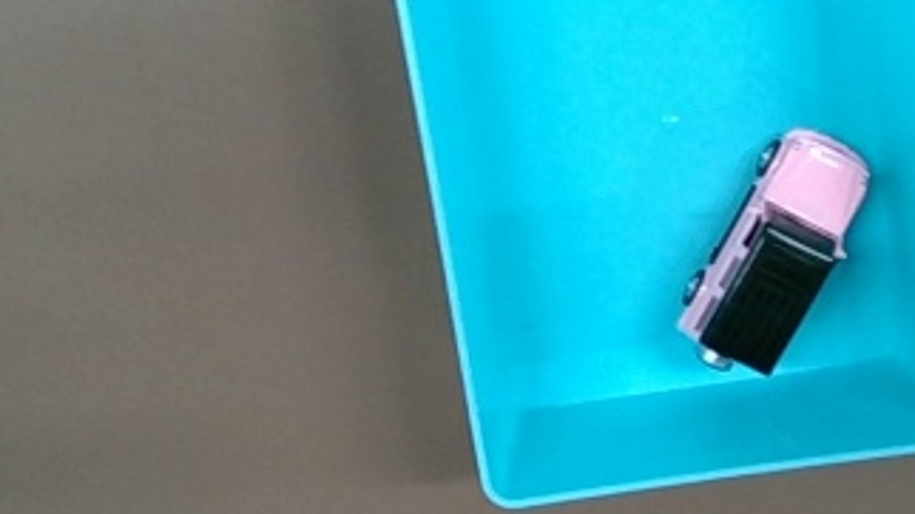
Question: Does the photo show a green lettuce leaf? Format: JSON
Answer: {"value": false}

